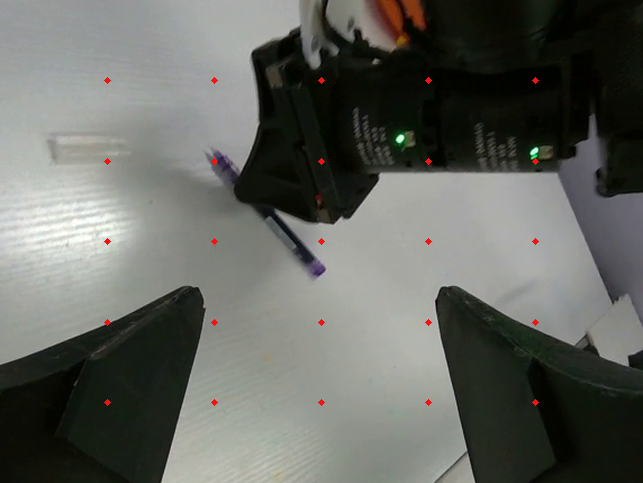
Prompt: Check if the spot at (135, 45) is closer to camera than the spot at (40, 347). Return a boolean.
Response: false

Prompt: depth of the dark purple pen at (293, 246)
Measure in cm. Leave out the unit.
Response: 32.0

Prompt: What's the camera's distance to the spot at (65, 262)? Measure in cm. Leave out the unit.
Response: 23.3

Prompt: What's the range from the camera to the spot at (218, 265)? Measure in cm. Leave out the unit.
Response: 28.5

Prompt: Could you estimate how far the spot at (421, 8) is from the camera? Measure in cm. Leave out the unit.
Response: 15.6

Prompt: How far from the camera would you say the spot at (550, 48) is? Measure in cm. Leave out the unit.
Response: 14.9

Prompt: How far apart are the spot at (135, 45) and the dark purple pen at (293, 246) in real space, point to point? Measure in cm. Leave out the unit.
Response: 17.2

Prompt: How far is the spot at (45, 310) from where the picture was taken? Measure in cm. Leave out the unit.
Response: 22.1

